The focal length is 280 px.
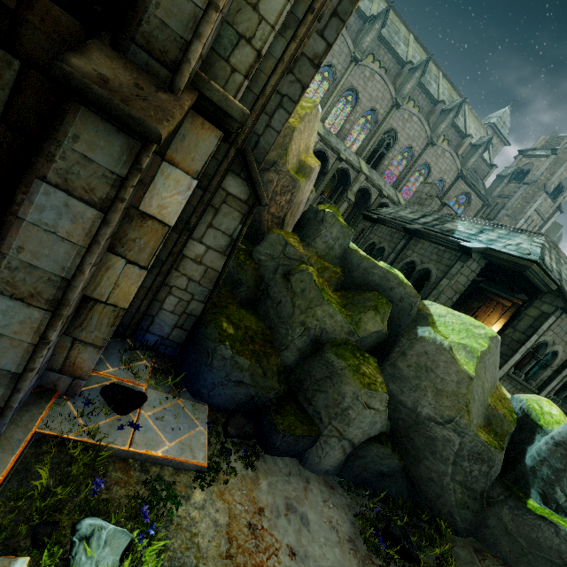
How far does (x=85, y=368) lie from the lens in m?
3.80

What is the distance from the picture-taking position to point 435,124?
31391 millimetres

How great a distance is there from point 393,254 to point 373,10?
1195 inches

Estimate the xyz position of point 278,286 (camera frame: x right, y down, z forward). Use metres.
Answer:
(-0.12, 0.08, 6.86)

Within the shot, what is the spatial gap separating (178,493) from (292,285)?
13.8ft

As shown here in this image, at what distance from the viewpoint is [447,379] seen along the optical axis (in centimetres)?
589

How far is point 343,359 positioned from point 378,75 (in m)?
32.2

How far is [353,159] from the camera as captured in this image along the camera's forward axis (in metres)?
28.1

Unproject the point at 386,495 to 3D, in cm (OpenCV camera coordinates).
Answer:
(209, 429, 573)

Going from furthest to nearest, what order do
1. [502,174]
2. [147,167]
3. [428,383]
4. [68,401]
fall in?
[502,174], [428,383], [68,401], [147,167]

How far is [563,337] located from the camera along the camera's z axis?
11492mm

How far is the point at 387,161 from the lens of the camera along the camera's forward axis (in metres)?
31.3

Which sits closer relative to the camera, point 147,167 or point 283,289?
point 147,167

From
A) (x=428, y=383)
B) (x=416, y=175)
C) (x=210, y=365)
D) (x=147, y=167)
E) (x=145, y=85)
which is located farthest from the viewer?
(x=416, y=175)

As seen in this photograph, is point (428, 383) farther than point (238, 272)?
No

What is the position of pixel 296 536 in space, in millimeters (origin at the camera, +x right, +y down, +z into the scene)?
(194, 3813, 4273)

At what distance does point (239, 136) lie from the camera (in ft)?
14.9

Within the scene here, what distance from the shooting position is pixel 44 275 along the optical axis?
2557 mm

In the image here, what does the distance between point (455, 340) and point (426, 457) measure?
2.60m

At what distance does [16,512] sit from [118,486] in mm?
960

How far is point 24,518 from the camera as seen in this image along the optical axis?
2.79m

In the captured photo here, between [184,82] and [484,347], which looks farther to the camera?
[484,347]

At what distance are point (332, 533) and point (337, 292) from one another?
4.65 meters
